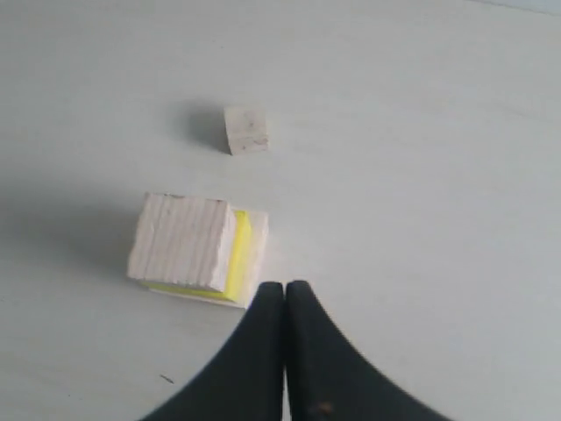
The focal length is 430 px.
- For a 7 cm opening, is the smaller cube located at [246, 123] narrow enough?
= Yes.
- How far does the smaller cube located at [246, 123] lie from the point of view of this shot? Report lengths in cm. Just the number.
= 41.9
